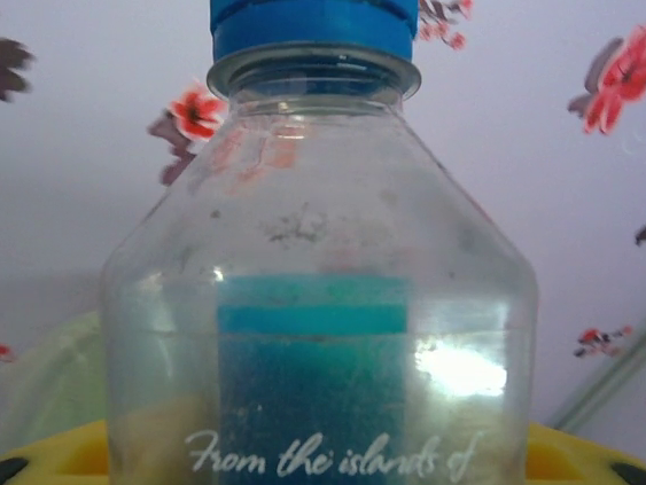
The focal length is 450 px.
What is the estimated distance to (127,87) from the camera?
1.061 ft

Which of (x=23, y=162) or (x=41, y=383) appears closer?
(x=41, y=383)

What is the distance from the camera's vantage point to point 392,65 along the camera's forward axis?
0.069 metres

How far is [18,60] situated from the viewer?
294mm

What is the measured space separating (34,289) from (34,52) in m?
0.201

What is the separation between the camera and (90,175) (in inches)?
13.71

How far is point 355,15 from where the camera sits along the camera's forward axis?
0.215 ft

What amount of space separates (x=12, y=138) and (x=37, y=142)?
16mm

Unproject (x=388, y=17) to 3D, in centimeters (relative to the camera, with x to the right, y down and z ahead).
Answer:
(1.0, -3.4, 6.8)

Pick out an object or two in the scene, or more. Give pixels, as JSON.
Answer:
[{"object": "clear bottle", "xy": [316, 317]}]

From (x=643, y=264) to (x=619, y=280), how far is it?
3.7 centimetres

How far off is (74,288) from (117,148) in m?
0.142

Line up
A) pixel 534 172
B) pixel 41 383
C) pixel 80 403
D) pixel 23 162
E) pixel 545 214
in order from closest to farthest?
pixel 41 383 < pixel 80 403 < pixel 23 162 < pixel 534 172 < pixel 545 214

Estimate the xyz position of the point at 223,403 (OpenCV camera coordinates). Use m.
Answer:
(-0.011, 0.018, 0.049)

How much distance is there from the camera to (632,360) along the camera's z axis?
0.733m

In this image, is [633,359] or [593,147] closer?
[593,147]

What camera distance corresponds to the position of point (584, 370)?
75.4 cm

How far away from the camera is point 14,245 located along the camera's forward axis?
0.359m
